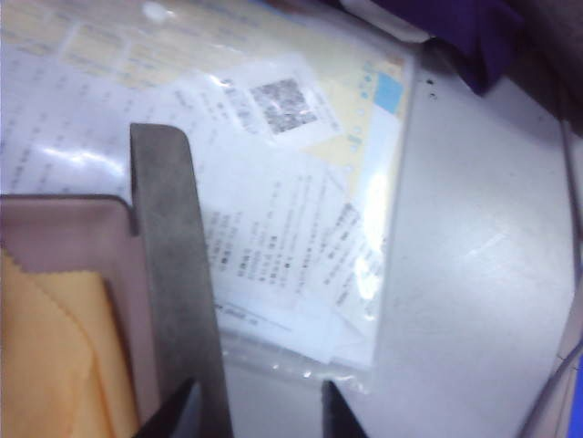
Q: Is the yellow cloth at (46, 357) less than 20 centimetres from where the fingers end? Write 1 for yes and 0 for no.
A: 1
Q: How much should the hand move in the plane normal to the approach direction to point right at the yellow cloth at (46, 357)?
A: left: 8.3 centimetres / down: 3.7 centimetres
